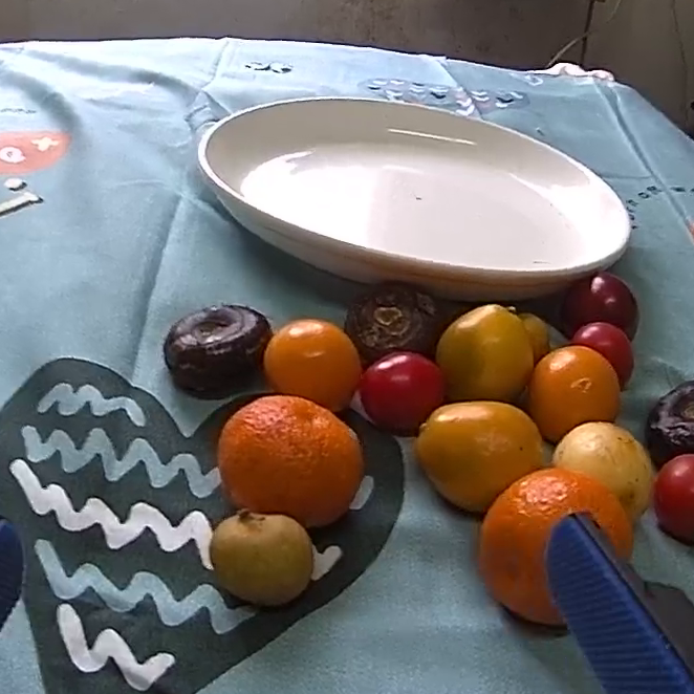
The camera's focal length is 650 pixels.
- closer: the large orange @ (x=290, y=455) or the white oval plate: The large orange
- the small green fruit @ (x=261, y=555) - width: 2.8 centimeters
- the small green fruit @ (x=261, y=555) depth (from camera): 16.5 centimeters
